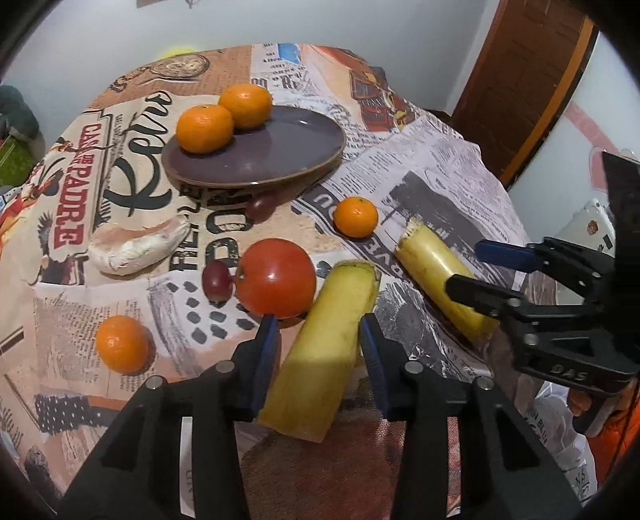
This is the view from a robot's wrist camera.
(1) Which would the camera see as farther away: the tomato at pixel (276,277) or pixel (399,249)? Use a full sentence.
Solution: For the tomato at pixel (276,277) versus pixel (399,249), the deeper object is pixel (399,249).
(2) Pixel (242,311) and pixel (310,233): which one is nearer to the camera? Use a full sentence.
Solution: Pixel (242,311) and pixel (310,233) differ in depth, and the closer of them is pixel (242,311).
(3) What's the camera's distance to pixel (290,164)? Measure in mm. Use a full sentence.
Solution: The z-distance from the camera to pixel (290,164) is 217 mm.
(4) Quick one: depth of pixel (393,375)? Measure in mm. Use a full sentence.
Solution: The image puts pixel (393,375) at a depth of 74 mm.
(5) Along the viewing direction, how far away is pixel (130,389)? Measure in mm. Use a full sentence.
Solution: In camera coordinates, pixel (130,389) has a depth of 99 mm.
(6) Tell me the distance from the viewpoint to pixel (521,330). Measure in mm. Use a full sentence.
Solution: Pixel (521,330) is at a depth of 85 mm.
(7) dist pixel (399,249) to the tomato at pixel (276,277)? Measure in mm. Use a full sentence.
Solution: The straight-line distance between pixel (399,249) and the tomato at pixel (276,277) is 98 mm.
